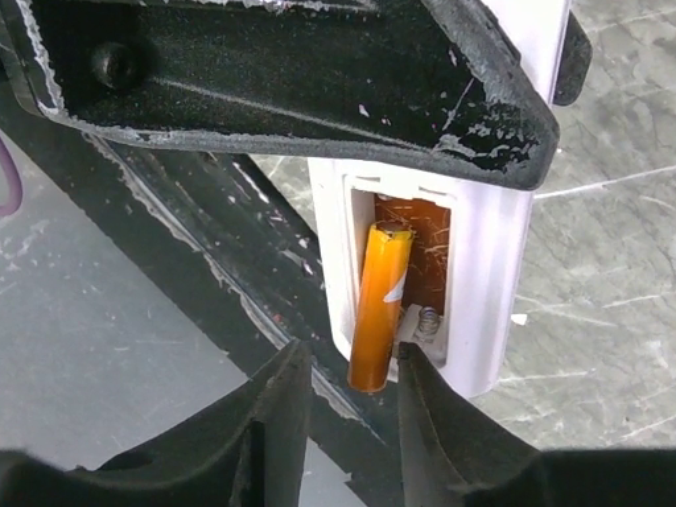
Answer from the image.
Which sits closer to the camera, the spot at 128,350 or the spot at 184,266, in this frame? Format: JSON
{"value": "spot at 184,266"}
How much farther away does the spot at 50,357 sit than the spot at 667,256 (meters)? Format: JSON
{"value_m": 0.185}
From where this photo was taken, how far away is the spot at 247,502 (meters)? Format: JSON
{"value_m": 0.075}
